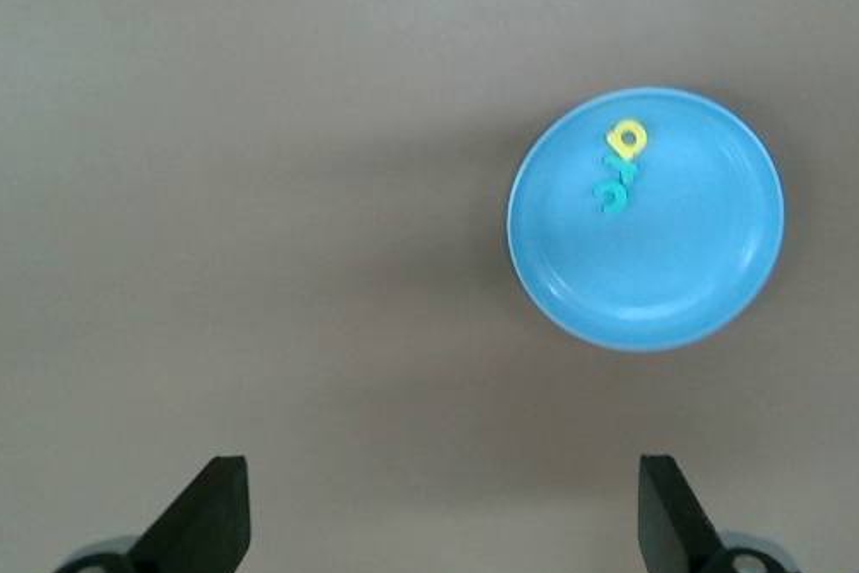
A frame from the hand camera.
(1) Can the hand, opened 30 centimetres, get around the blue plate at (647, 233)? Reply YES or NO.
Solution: YES.
